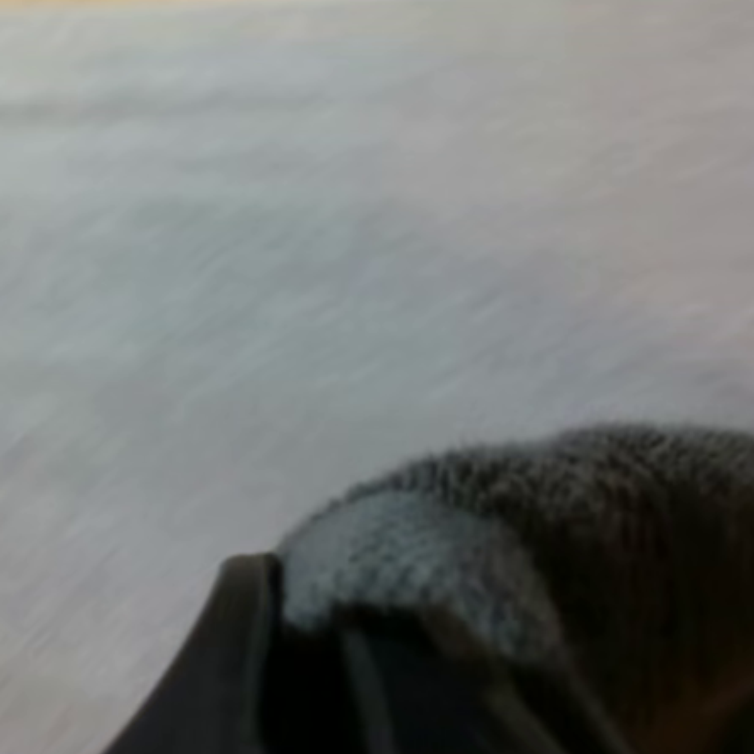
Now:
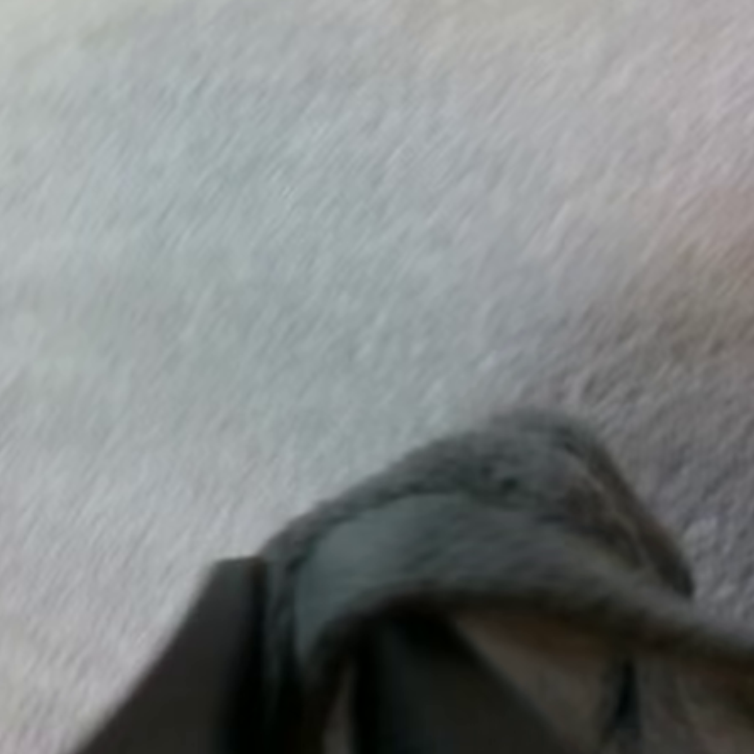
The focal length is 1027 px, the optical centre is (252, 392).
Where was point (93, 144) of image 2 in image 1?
[124, 277]
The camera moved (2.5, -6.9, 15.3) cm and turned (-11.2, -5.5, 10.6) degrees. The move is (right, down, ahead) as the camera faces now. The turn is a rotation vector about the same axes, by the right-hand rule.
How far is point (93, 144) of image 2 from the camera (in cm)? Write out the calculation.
In image 1: (124, 277)
Lens distortion: small
Without the rotation = (124, 277) rotated by (11.2, 5.5, -10.6) degrees = (181, 87)
Shift in x = 181 - 93 = 88 px
Pixels from centre = 181 - 252 = -71 px
Depth = (focal length * move right - pixels from centre * move ahead) / shift = (1027 * 2.5 - (-71) * 15.3) / 88 = (2567.5 - (-1086.3)) / 88 = 3653.8 / 88 = 41.5 cm
